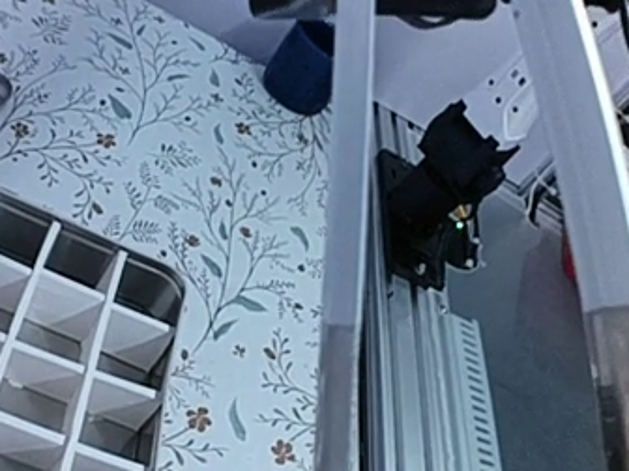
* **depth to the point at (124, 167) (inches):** 19.9
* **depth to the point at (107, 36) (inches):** 24.0
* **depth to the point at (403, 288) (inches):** 24.0
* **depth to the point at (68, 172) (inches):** 18.4
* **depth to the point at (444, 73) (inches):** 32.3
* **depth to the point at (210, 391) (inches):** 16.4
